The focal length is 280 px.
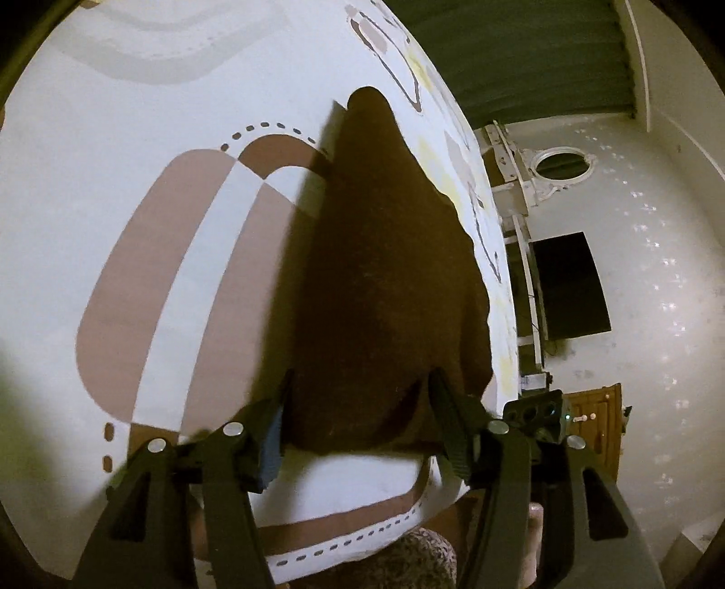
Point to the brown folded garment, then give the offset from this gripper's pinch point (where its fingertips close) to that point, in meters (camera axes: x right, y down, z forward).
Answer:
[385, 281], offset (0.009, -0.045, -0.003)

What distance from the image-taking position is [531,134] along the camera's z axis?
7.605ft

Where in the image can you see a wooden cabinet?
(597, 421)

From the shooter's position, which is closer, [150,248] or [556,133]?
[150,248]

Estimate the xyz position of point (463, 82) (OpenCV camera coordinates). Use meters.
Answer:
(0.991, -2.256, 2.020)

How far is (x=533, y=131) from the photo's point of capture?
230.4cm

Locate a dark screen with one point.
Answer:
[571,285]

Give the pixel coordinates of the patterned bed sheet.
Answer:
[135,91]

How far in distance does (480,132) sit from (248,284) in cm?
318.2

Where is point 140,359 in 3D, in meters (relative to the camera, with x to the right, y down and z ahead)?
(-0.077, 0.019, 0.070)

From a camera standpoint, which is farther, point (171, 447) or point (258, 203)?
point (258, 203)

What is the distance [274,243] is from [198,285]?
0.046 m

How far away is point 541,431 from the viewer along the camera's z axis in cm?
23.8

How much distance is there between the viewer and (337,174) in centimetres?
14.9

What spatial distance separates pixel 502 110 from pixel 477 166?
2.325m

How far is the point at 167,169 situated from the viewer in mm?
84

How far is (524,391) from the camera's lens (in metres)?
1.567

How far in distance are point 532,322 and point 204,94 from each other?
1.893m

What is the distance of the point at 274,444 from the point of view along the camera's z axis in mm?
82

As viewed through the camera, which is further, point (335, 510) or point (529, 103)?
point (529, 103)

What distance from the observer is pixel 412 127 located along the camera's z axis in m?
0.363
